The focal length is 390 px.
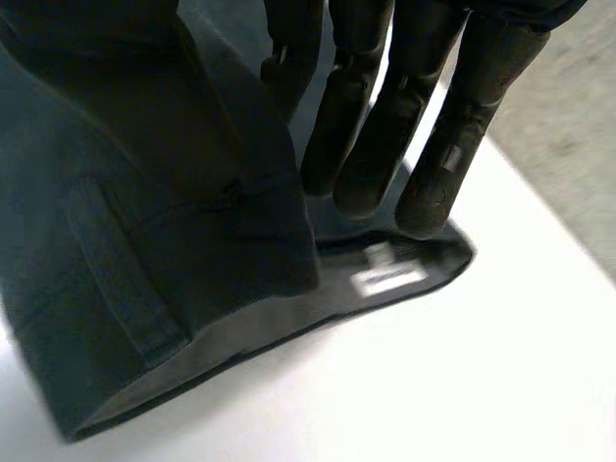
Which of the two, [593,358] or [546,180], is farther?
[546,180]

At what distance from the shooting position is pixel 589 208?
1.891 feet

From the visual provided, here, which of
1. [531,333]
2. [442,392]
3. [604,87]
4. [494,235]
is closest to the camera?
[442,392]

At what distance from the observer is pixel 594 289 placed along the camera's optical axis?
1.672 feet

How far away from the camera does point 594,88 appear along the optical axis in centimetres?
54.3

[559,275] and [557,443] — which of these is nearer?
[557,443]

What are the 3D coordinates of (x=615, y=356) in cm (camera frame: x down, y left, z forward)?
(13.5, -33.1, 41.8)

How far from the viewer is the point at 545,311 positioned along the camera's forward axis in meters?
0.386

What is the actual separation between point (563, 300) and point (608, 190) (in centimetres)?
24.0

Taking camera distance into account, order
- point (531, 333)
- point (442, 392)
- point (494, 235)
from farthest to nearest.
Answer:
point (494, 235) > point (531, 333) > point (442, 392)

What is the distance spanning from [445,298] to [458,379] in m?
0.063

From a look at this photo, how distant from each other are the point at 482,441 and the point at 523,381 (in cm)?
7.8

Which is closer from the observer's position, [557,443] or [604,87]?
[557,443]

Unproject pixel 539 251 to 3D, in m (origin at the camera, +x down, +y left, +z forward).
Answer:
(0.025, -0.282, 0.472)

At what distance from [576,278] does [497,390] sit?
305 mm

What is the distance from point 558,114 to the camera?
0.578 m

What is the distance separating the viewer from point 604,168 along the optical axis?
554 millimetres

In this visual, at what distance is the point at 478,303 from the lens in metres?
0.325

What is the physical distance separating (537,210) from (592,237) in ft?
0.338

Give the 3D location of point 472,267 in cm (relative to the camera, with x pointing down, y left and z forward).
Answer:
(3.3, -14.9, 35.1)

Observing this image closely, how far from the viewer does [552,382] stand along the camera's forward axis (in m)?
0.322

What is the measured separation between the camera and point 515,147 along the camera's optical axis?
0.627 m

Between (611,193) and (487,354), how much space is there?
0.425 m
